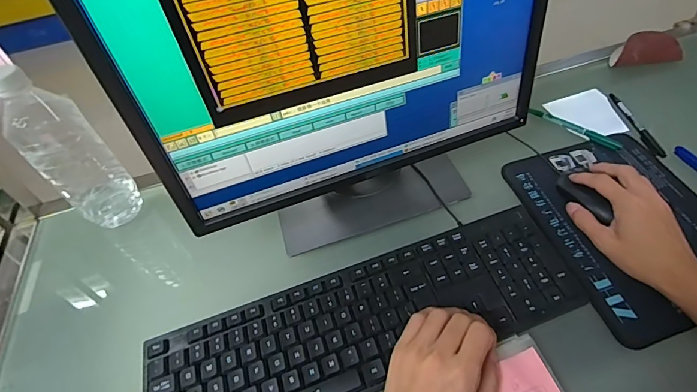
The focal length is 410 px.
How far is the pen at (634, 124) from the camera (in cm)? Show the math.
Opposite edges: (608, 94), (663, 157)
True span across the line of sight ≈ 12.3 cm
Span in the image = √((663 - 608)² + (157 - 94)²) = 84 px
Depth = focal length × true span / span in the image = 410 × 12.3 / 84 = 60.0 cm
